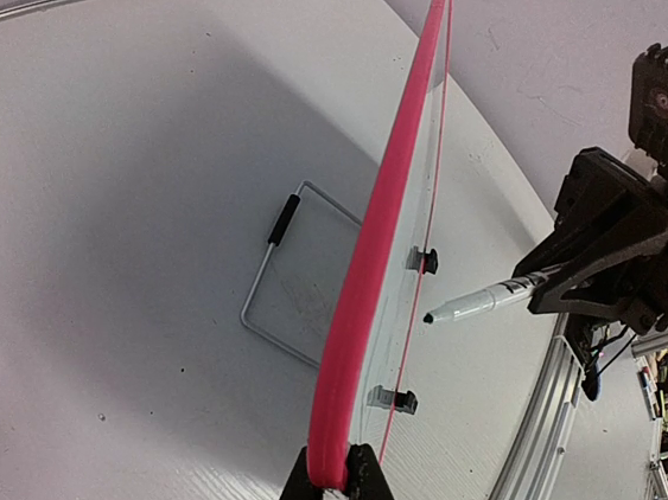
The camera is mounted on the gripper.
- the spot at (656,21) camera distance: 46.0 cm
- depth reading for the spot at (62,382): 21.2 cm
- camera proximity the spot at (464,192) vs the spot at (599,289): the spot at (599,289)
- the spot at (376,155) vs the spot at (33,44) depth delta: 19.8 cm
